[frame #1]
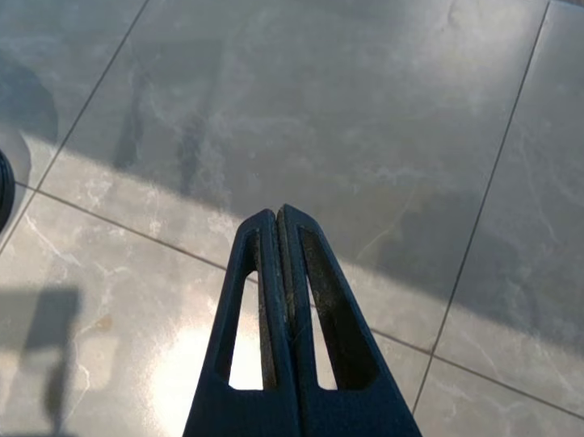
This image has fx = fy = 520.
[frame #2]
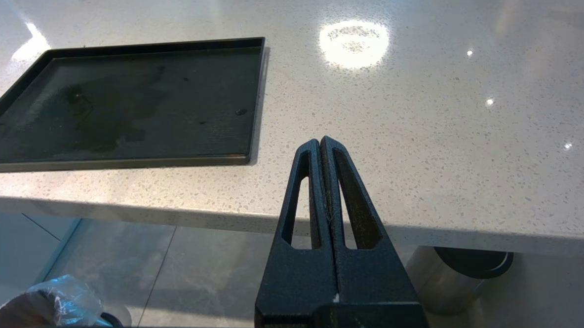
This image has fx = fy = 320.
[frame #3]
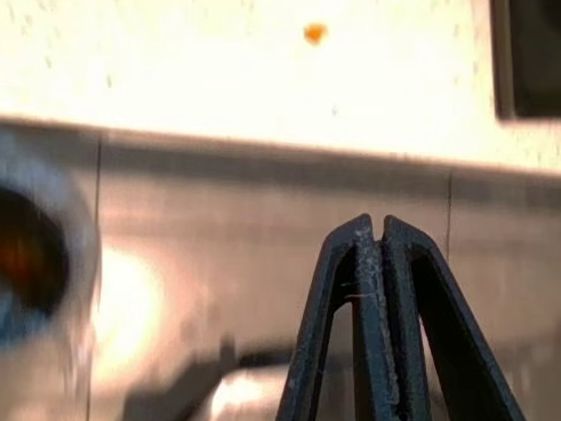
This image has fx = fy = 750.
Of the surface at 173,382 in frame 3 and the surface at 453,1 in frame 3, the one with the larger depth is the surface at 173,382 in frame 3.
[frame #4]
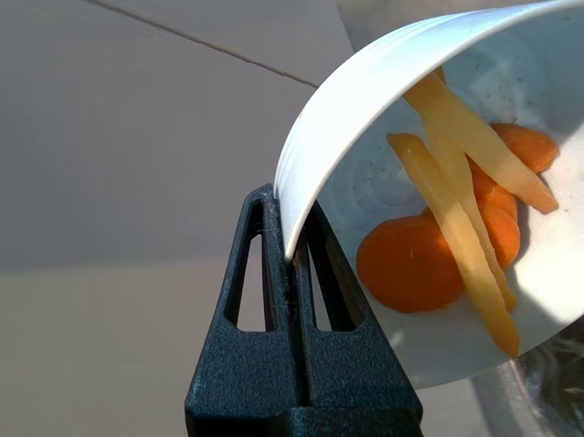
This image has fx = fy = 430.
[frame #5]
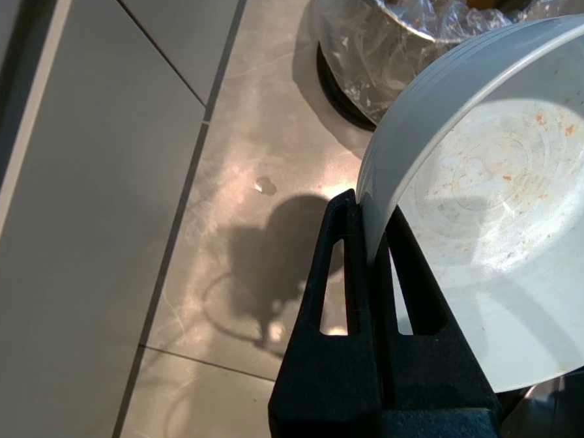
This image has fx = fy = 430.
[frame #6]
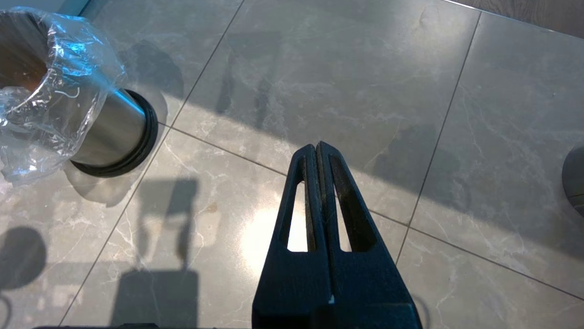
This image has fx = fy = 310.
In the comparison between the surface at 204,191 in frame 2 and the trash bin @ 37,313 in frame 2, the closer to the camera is the surface at 204,191 in frame 2.
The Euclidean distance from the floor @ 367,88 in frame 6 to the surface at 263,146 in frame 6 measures 28 cm.
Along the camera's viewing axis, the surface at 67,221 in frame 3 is 83 cm out.
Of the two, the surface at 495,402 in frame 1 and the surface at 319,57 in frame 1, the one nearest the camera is the surface at 495,402 in frame 1.
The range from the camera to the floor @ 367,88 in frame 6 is 72 cm.
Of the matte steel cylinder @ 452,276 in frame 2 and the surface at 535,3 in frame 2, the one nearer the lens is the surface at 535,3 in frame 2.
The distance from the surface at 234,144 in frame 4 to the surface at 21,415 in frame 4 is 23 cm.
